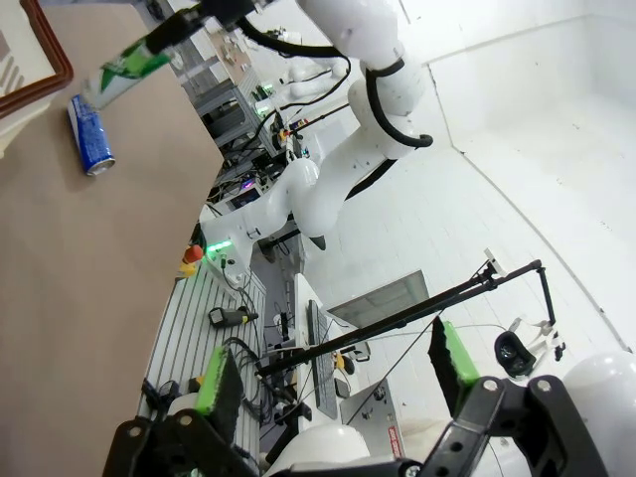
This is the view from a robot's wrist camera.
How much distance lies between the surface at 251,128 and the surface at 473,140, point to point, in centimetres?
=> 286.0 centimetres
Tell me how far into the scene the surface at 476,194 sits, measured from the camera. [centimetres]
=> 331.1 centimetres
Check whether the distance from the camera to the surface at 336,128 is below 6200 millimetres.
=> yep
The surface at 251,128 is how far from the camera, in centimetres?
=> 243.7 centimetres
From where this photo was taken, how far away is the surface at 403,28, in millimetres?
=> 3444 millimetres
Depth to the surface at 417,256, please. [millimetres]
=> 3174 millimetres
